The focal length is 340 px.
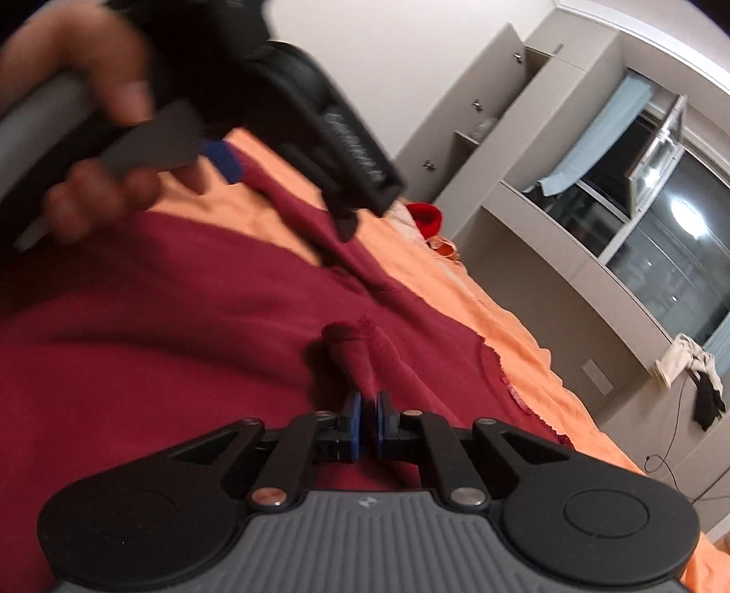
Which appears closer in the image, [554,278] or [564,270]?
[564,270]

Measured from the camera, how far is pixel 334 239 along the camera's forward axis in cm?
35.4

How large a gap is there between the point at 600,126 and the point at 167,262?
2687mm

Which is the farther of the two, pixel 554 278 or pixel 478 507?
pixel 554 278

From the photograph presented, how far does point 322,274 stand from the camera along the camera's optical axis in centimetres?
31.0

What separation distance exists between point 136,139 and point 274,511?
0.466 feet

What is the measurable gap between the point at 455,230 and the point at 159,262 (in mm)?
1997

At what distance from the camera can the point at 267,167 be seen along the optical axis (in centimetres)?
46.8

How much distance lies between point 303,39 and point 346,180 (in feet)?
5.58

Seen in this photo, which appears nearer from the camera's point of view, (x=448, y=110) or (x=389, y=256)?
(x=389, y=256)

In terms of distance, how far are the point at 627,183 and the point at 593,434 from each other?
1774 millimetres

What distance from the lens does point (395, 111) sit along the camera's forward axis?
176.3cm

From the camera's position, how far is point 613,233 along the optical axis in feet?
6.42

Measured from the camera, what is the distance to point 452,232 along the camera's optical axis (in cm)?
199.7

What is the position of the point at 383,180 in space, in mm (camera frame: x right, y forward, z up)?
(6, 137, 59)

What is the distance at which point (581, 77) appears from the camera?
1416mm

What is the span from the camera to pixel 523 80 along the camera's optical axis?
1897 millimetres

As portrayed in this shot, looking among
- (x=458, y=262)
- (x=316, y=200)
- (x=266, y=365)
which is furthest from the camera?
(x=458, y=262)

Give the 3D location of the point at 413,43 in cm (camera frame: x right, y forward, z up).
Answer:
(24.9, 144.0, 155.5)

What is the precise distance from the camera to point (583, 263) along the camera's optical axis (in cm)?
149.3

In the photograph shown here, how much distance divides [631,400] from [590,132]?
1833mm

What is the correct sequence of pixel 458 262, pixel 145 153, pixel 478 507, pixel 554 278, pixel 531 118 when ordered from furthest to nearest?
pixel 554 278, pixel 531 118, pixel 458 262, pixel 145 153, pixel 478 507

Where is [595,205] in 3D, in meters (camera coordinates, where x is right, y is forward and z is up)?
(1.713, 2.045, 0.856)
